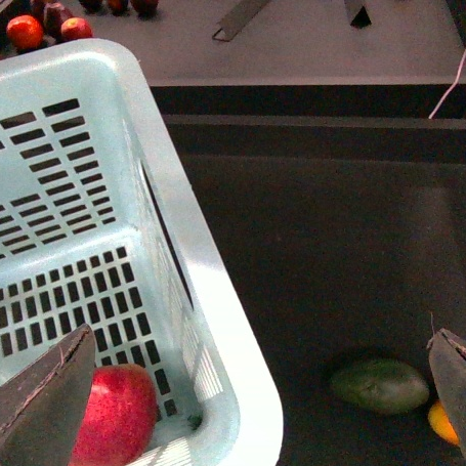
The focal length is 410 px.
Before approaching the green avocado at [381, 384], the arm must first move 6.0 in right and 10.4 in down.
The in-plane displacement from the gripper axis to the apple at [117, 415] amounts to 3.3 in left and 6.6 in down.
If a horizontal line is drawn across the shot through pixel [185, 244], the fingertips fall below it.
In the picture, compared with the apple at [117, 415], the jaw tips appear higher.
